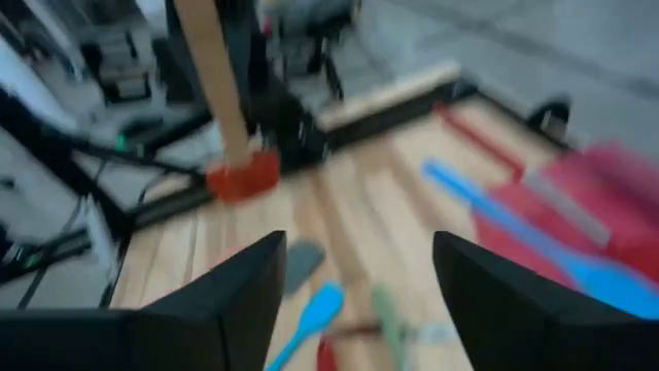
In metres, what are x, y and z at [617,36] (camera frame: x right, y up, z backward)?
(1.898, 0.991, -2.178)

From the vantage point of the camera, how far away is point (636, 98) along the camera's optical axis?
1.73 meters

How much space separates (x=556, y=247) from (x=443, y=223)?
13.2 cm

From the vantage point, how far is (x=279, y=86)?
1.829ft

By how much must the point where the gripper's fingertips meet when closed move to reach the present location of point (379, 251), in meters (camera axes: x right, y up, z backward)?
(0.057, -0.069, -0.340)

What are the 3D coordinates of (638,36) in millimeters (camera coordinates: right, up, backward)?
(1974, 959, -2111)

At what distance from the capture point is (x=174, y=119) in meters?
0.84

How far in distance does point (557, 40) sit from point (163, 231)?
2834 mm

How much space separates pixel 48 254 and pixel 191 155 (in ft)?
1.14

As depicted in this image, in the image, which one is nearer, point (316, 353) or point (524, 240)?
point (316, 353)

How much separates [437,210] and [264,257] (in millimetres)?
425

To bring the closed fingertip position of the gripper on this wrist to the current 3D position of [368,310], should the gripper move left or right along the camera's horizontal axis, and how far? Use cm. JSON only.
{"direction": "right", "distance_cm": 3.5}

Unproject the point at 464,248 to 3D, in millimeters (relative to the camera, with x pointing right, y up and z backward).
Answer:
(36, -17, -89)

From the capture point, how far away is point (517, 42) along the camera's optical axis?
2493 mm

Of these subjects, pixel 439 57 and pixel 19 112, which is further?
pixel 439 57

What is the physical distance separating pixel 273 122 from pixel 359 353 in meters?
0.39

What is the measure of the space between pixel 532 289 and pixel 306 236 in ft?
1.49

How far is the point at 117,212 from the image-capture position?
620 millimetres

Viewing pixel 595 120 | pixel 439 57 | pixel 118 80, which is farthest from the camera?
pixel 439 57

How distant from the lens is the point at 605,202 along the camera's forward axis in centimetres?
40.1

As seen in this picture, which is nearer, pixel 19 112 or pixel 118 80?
pixel 118 80

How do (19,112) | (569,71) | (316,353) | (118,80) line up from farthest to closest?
1. (569,71)
2. (19,112)
3. (316,353)
4. (118,80)

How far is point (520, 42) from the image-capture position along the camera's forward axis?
2.48 m

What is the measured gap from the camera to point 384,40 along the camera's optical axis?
10.693 ft

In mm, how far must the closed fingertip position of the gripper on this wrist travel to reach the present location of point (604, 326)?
68

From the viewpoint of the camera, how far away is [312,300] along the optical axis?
0.42 meters

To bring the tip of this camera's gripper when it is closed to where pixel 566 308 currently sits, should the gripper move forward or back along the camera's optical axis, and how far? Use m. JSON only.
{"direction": "back", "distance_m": 0.050}
